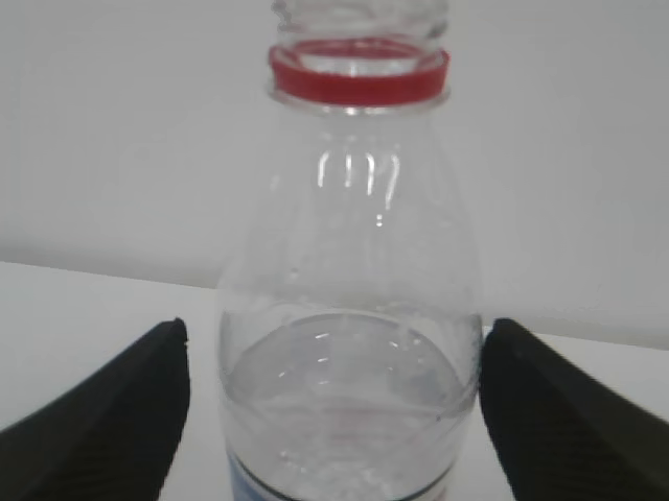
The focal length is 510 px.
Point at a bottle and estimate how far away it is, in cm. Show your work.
Position in the image: (351, 240)
Edge pixels: (235, 250), (476, 250)
Span in the image = 476 - 235 = 241 px
Actual span ≈ 18.0 cm
Distance from the camera = focal length * actual span / span in the image = 510 * 18.0 / 241 = 38.1 cm
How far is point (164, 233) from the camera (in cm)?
40.2
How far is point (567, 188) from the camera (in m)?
0.324
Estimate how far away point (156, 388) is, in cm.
9.4
